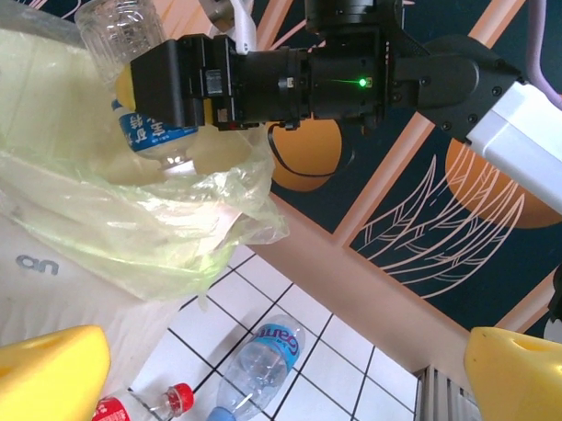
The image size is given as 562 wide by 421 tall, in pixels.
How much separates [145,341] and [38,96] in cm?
26.3

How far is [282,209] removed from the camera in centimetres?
79.8

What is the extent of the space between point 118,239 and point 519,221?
657 millimetres

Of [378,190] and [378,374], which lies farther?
[378,190]

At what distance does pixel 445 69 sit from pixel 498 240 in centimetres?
51.8

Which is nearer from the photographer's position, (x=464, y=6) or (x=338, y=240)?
(x=464, y=6)

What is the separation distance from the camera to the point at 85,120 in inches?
15.90

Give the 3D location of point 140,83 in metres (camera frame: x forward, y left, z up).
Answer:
(0.262, 0.102, 0.092)

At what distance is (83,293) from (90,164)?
0.237 metres

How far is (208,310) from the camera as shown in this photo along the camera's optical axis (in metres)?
0.578

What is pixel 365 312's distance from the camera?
0.777 metres

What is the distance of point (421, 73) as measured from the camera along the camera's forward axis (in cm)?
24.4

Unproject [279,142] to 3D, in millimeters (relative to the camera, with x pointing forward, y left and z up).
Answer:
(768, 4, 142)

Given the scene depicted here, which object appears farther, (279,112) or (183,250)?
(279,112)

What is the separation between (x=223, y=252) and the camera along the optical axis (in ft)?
0.960

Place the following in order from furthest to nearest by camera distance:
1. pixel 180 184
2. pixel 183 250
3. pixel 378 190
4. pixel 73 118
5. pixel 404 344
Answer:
pixel 404 344
pixel 378 190
pixel 73 118
pixel 183 250
pixel 180 184

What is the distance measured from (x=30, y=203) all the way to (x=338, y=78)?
0.684 feet

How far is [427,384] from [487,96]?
2.062 ft

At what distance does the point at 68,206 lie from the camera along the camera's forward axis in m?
0.195

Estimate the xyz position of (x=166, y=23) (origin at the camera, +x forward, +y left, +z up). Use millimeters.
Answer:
(621, 196, 321)

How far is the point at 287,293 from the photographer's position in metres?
0.714

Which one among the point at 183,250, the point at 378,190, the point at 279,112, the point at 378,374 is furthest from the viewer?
the point at 378,190

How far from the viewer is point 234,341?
54.9cm
